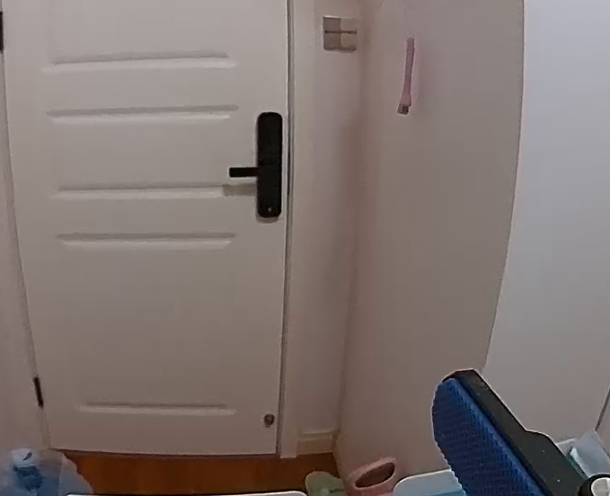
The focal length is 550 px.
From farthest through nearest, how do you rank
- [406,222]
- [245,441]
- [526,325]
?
1. [245,441]
2. [406,222]
3. [526,325]

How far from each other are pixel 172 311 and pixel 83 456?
1.871 ft

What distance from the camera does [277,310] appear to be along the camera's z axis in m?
1.392

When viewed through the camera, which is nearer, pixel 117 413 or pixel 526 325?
pixel 526 325

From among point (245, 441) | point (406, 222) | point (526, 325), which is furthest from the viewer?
point (245, 441)

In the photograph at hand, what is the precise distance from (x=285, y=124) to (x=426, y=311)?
21.96 inches

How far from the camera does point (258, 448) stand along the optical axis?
152.9 cm

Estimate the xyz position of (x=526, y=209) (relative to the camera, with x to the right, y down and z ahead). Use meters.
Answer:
(0.296, -0.048, 0.685)

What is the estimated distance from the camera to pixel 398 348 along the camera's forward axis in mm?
1087

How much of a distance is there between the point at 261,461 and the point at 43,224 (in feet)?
3.051

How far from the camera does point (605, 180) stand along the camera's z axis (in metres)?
0.687

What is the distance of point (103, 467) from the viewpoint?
1.419 m

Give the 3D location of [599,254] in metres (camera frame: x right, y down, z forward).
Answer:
(0.438, 0.012, 0.721)

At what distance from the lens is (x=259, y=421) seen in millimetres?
1497

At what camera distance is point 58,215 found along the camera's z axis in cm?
119.2

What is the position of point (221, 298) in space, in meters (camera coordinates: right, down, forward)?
(-0.207, 0.127, 1.350)

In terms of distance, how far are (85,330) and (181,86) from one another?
2.146ft

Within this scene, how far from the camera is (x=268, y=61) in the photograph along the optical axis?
1198 mm

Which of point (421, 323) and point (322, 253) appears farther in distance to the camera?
point (322, 253)

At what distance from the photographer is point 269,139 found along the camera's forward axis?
1.247m

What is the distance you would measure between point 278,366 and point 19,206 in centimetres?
78.5

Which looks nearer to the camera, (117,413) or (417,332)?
(417,332)

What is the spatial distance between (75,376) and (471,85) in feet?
3.876
